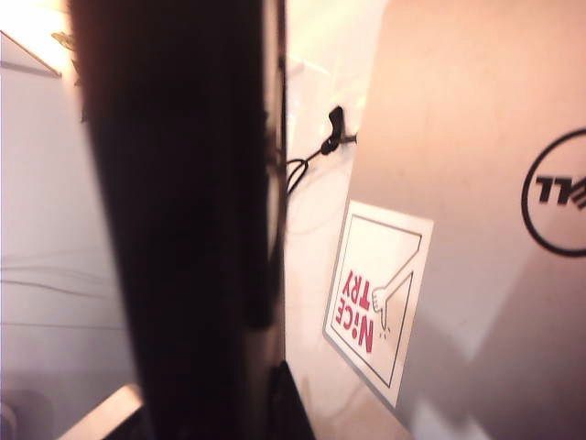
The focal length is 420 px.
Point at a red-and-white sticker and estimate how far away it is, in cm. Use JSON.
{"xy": [385, 243], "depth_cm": 22.6}
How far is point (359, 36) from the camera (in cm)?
35.3
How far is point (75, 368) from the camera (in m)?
1.025
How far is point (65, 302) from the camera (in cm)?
101.2
